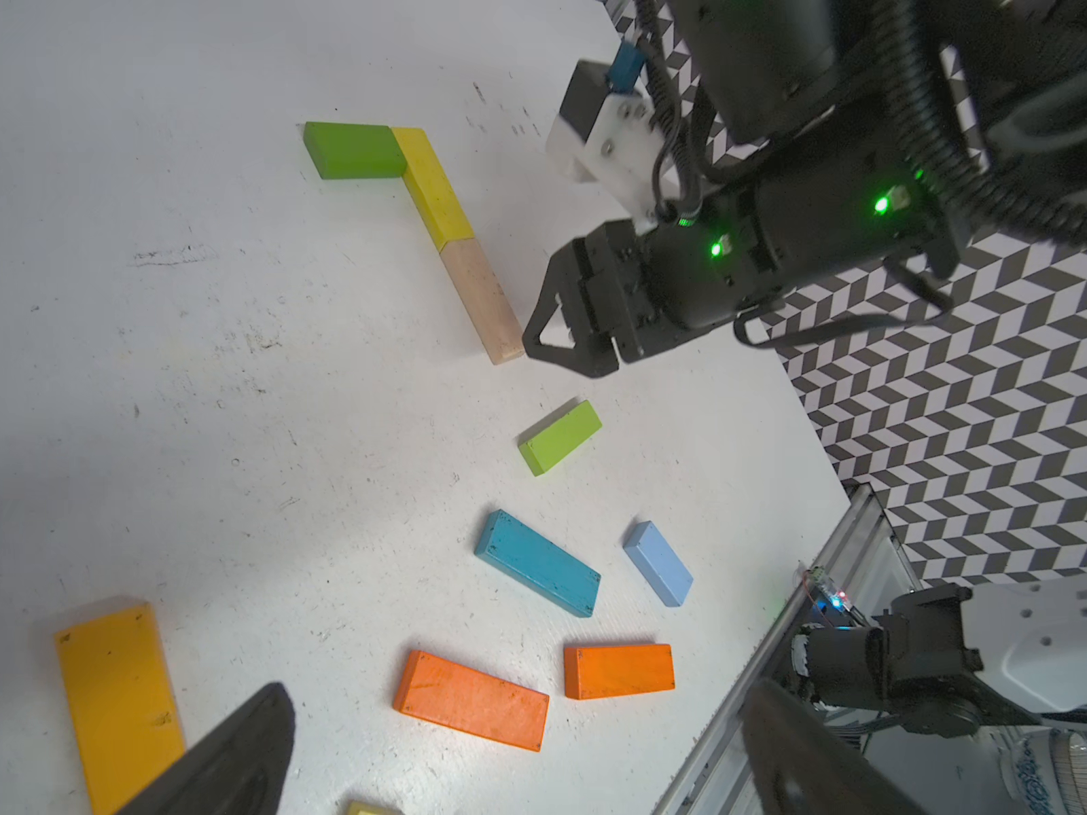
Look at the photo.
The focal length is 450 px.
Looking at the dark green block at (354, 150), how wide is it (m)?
0.037 metres.
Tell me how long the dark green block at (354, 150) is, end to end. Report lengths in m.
0.066 metres.
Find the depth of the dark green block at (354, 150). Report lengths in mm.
313 millimetres.
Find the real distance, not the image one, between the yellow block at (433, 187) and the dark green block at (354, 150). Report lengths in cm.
5.9 centimetres.
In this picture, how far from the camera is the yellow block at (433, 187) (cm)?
34.4 centimetres.
